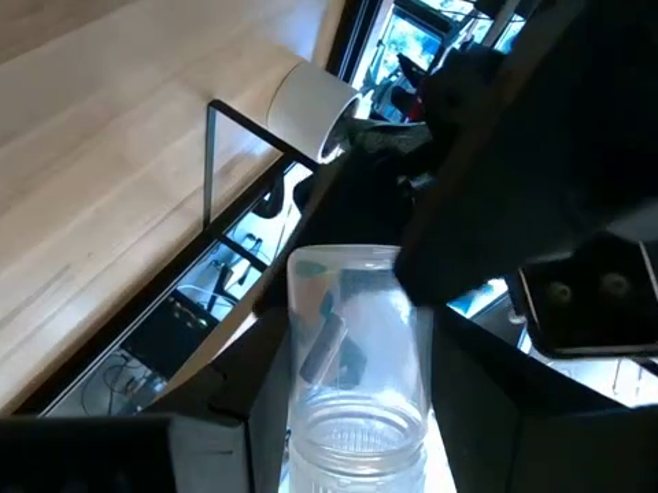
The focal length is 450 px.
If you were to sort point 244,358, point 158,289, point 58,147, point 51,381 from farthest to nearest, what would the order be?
point 158,289 > point 51,381 > point 58,147 > point 244,358

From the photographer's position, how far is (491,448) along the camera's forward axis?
68 mm

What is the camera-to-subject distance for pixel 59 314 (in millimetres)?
370

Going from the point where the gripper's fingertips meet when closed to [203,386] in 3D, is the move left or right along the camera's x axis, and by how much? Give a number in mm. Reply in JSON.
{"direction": "left", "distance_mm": 26}

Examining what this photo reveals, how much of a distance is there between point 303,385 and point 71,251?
11.99 inches

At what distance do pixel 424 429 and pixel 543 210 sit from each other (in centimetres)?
5.4

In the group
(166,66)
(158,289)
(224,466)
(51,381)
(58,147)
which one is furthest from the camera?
(158,289)

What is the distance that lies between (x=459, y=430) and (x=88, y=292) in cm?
39.3

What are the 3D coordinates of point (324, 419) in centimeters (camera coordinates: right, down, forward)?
(-0.1, 3.8, 9.8)

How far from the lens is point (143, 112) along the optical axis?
12.25 inches

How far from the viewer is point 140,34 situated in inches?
10.38

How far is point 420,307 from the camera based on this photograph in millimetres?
96

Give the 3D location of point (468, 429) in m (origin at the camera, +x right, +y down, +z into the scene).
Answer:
(0.024, 0.031, 0.076)

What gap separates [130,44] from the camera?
26.1 centimetres

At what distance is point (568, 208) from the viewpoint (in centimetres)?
7.8

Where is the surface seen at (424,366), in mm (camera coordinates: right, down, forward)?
(20, 25, 94)

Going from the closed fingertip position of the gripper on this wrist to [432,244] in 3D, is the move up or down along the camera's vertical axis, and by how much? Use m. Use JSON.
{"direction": "up", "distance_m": 0.019}

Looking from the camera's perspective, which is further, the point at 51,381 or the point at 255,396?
the point at 51,381

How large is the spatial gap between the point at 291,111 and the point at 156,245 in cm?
20.7

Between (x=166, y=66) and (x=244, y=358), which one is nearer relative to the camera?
(x=244, y=358)

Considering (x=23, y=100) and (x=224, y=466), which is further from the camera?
(x=23, y=100)

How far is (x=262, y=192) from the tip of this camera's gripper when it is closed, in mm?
523

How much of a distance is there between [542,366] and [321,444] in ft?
0.165

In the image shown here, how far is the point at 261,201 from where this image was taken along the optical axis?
622mm

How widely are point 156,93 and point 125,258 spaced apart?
173 mm

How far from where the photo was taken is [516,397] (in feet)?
0.207

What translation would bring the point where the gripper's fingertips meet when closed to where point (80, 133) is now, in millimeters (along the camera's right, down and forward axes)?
(-161, -89, 159)
